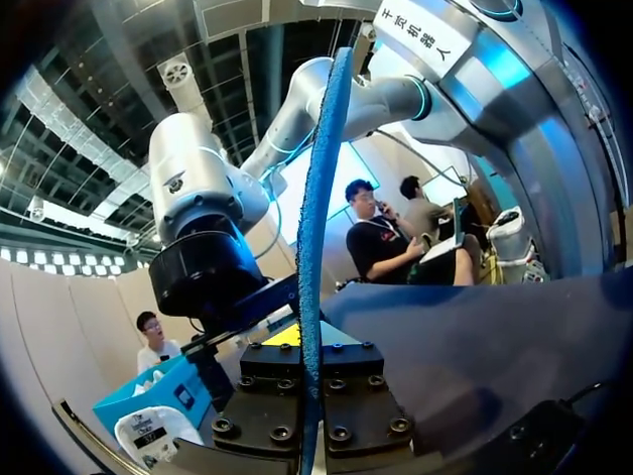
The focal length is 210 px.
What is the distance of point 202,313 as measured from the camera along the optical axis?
0.14 meters

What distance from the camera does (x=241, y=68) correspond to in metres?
3.14

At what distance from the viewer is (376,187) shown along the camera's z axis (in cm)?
170.1

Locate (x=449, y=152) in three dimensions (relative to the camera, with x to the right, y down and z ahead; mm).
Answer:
(1717, -1100, 2215)

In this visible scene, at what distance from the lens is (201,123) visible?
0.737 feet

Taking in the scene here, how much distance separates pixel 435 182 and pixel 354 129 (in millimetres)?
2301

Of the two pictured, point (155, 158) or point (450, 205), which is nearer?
point (155, 158)

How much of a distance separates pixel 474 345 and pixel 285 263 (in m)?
2.19

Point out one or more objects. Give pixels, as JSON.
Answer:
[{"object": "insole", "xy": [317, 197]}]

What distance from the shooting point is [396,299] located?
518 millimetres

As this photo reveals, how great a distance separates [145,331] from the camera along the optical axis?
1119mm

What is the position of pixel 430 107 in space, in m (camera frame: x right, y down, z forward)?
(0.287, -0.326, 0.404)

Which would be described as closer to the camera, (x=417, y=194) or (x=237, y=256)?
(x=237, y=256)

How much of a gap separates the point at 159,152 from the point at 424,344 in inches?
17.71

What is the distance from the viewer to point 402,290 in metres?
0.54

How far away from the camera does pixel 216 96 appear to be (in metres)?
3.47

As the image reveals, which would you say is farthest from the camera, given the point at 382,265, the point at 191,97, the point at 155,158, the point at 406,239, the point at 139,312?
the point at 191,97

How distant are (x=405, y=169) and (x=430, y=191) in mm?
420
